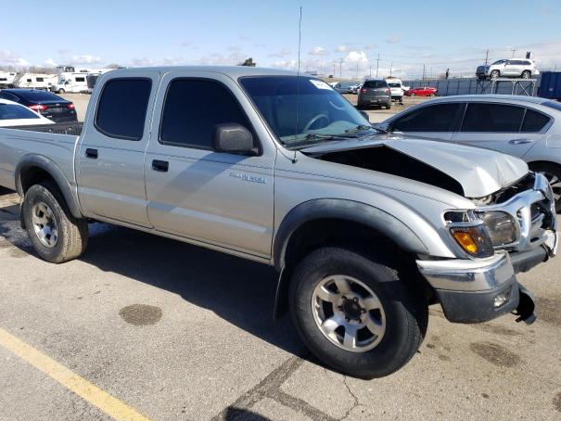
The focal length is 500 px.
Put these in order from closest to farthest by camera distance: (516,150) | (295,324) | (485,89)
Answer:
(295,324) → (516,150) → (485,89)

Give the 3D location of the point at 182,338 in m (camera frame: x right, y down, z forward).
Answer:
(-0.72, 0.93, 3.66)

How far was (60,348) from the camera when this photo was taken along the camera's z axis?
3.51 meters

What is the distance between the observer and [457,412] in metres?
2.84

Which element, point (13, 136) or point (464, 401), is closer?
point (464, 401)

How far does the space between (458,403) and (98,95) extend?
12.8 ft

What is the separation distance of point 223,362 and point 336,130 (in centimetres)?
196

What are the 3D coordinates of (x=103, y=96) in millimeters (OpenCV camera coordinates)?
(-1631, -1046, 4604)

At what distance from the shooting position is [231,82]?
147 inches

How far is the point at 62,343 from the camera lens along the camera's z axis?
141 inches

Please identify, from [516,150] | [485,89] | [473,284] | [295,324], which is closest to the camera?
[473,284]

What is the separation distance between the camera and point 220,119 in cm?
377

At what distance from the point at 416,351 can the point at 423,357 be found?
15cm

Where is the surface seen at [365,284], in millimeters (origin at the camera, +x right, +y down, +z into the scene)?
(509, 440, 3007)

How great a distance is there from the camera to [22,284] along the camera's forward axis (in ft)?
15.3

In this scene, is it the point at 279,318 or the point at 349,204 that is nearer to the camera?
the point at 349,204

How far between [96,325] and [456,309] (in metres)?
2.63

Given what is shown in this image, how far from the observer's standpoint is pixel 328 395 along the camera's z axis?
299cm

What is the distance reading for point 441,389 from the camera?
305cm

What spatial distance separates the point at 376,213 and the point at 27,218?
4.08m

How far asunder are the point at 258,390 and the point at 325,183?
1331mm

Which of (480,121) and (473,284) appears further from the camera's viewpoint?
(480,121)

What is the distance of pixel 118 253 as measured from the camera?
18.3ft
